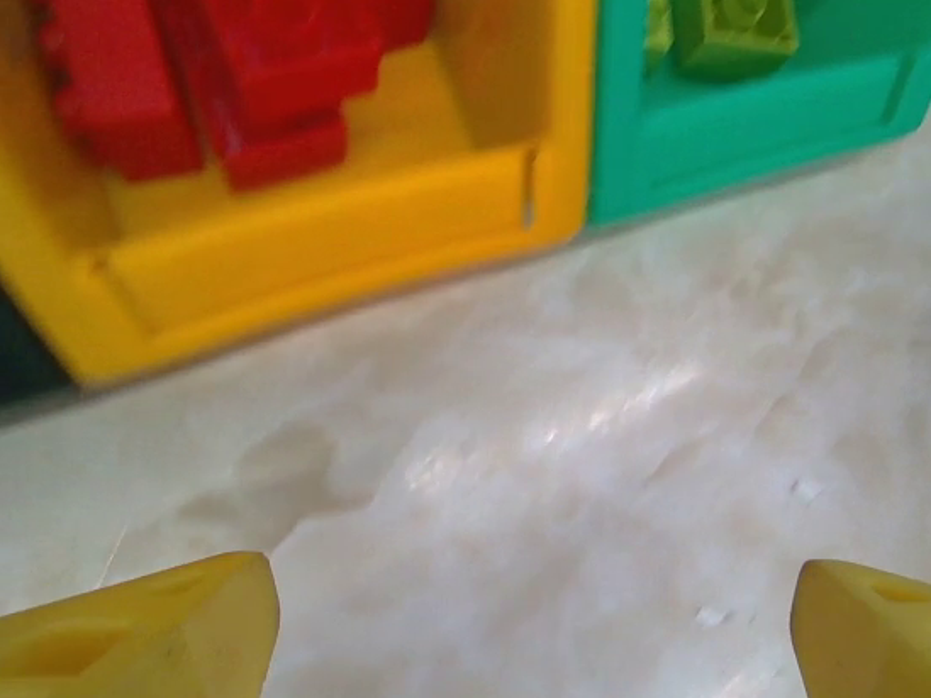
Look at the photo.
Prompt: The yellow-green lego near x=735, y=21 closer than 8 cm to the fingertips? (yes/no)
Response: no

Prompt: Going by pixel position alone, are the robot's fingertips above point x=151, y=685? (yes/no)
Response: yes

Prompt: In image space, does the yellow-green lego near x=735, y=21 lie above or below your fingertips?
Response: above

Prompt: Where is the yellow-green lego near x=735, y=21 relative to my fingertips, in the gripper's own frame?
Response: 6.2 cm to the right, 7.3 cm up, 16.2 cm forward

